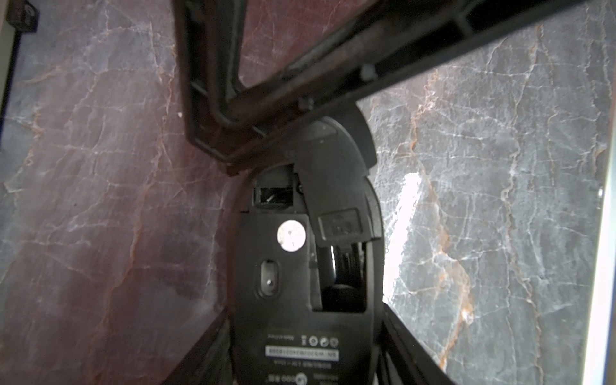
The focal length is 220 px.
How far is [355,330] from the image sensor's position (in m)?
0.07

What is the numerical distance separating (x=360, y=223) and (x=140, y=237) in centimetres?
10.4

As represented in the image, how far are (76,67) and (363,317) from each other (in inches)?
7.22

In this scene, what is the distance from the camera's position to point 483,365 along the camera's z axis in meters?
0.10

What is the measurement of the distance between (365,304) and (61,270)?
5.48 inches

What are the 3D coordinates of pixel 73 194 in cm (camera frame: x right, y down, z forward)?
(-11.6, 0.2, 10.8)

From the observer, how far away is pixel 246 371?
0.245ft

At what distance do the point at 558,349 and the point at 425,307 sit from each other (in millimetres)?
64

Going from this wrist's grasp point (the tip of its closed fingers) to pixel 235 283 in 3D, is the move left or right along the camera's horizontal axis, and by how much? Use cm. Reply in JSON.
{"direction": "left", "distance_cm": 2.5}

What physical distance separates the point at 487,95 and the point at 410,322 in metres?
0.12

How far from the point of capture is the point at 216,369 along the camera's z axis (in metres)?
0.06

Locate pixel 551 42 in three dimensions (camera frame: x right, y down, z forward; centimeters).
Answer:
(14.4, -8.2, 12.7)

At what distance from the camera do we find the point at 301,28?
0.12 meters

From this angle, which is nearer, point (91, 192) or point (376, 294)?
point (376, 294)

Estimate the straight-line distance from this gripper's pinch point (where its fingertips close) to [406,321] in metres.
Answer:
0.05

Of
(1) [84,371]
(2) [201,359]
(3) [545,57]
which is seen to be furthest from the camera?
(3) [545,57]

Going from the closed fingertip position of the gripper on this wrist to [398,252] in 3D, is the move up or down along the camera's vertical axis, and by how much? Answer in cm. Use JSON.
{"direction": "up", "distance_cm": 2.2}

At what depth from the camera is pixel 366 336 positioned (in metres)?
0.07

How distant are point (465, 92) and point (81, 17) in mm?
221

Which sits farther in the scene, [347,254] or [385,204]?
[385,204]

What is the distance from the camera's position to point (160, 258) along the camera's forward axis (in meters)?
0.10

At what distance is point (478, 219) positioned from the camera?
0.11 metres

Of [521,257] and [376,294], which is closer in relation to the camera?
[376,294]

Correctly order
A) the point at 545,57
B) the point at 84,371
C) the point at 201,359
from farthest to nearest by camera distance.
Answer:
1. the point at 545,57
2. the point at 84,371
3. the point at 201,359

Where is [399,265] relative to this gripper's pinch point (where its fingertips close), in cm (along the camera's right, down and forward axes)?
(4.6, -1.7, 1.0)

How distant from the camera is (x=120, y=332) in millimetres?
99

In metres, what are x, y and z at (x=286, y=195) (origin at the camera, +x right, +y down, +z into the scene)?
(-0.007, 0.002, 0.084)
